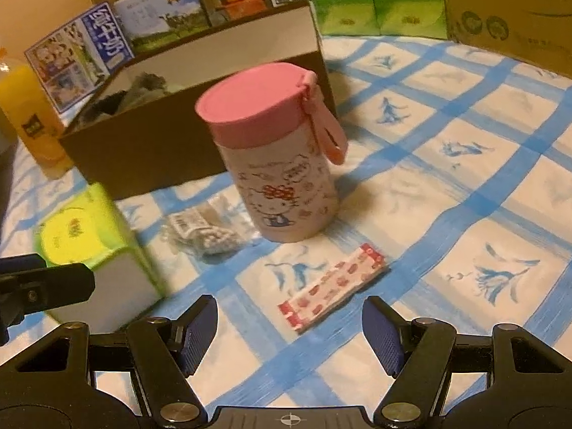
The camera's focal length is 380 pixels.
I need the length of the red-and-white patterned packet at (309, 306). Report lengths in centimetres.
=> I'd say 9.0 centimetres.
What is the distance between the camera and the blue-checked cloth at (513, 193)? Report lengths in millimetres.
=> 302 millimetres or so.
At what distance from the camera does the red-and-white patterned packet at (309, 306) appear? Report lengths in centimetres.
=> About 28.5 centimetres from the camera.
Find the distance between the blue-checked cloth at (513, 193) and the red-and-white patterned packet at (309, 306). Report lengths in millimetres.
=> About 211 millimetres apart.
